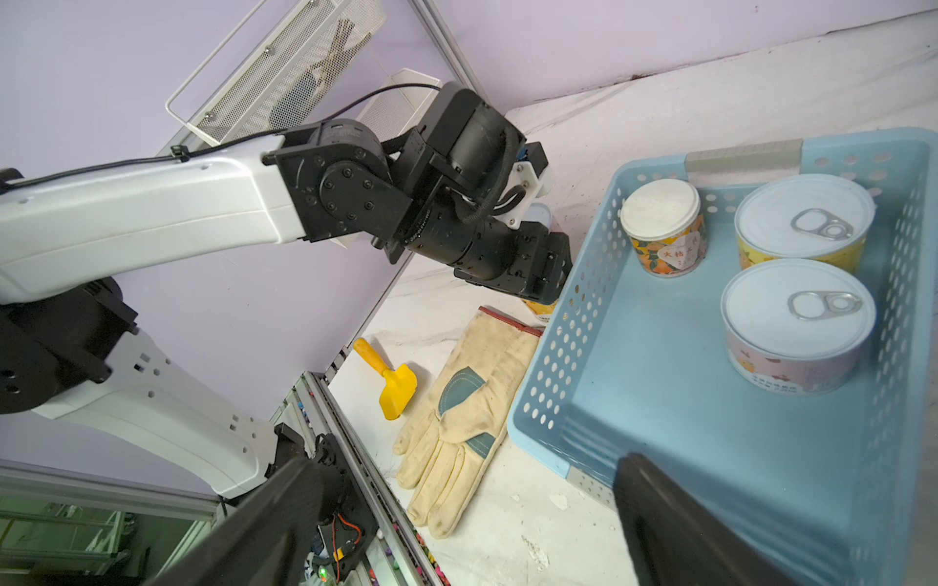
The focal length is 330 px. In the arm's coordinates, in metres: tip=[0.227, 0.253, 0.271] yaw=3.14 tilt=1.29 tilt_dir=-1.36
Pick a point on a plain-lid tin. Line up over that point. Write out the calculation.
Plain-lid tin: at (660, 213)
Where the gripper would land: (661, 566)
Offset right in the image ≈ 0.106 m
Offset up in the image ≈ 0.233 m
Image right, in the arm's axes = (cos(yaw), sin(yaw)) = (cos(3.14), sin(3.14)) = (-1.000, 0.002)
Image up, in the arm's axes = (-sin(yaw), cos(yaw)) = (-0.002, -1.000)
Move = offset right · image right + offset up · image up = 0.106 · (-1.000, 0.002) + 0.233 · (-0.002, -1.000) = (-0.106, -0.233) m
New position = tip + move = (0.227, 0.253) + (-0.106, -0.233) = (0.121, 0.020) m
Distance to move = √((-0.106)² + (-0.233)²) = 0.256 m
Lined up to begin with (within 0.02 m)? 0.256 ≥ 0.02, so no
